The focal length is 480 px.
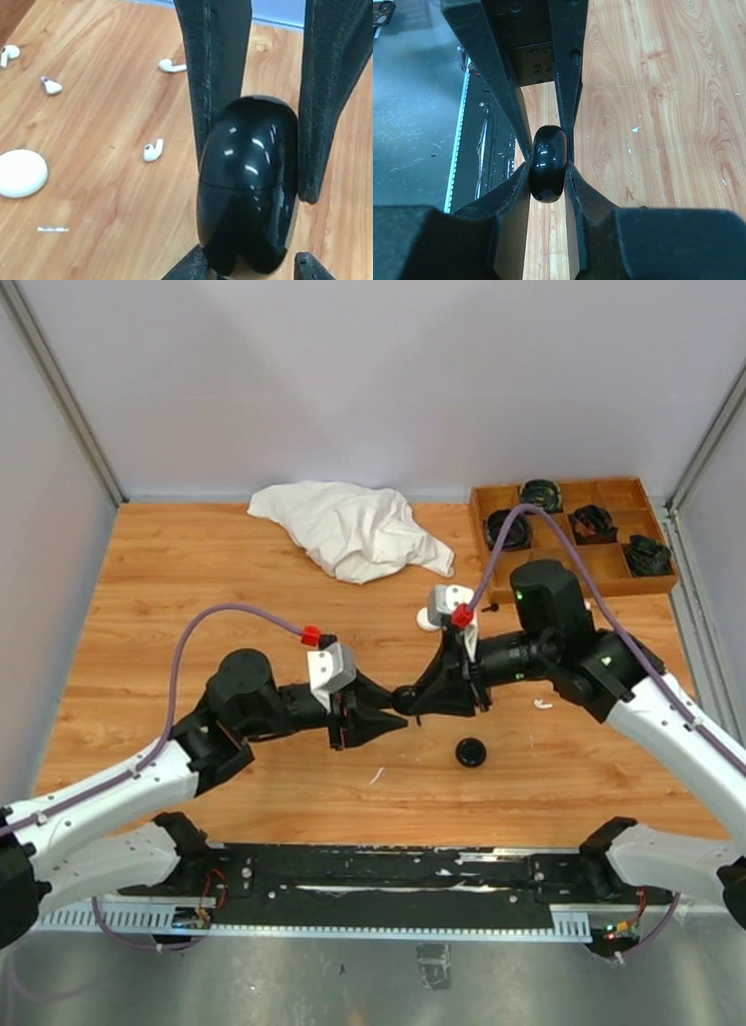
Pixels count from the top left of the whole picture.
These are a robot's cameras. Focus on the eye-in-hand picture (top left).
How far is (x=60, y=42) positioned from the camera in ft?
2.051

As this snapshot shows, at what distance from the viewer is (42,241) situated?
41.8 cm

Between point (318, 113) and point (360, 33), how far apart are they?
0.147ft

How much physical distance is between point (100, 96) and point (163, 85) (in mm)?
72

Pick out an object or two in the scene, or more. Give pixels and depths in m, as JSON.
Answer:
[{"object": "bench", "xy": [100, 267], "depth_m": 0.399}, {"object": "glossy black charging case", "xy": [247, 188], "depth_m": 0.104}]

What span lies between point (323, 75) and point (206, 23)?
31 mm

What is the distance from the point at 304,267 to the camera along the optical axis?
11.7 centimetres

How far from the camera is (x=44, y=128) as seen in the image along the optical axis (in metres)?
0.516

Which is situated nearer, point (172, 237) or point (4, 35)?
point (172, 237)

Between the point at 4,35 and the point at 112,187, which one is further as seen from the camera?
the point at 4,35

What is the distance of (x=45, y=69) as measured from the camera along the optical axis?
0.585m

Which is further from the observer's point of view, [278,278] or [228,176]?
[278,278]

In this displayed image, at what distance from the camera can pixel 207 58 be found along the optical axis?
12.0 cm

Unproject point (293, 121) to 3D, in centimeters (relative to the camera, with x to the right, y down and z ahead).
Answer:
(2.7, -0.5, 11.9)

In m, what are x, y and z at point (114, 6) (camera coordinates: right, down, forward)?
(-0.093, -0.177, 0.684)

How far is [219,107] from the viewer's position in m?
0.125

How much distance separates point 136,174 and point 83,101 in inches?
4.86

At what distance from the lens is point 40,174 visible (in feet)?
1.495
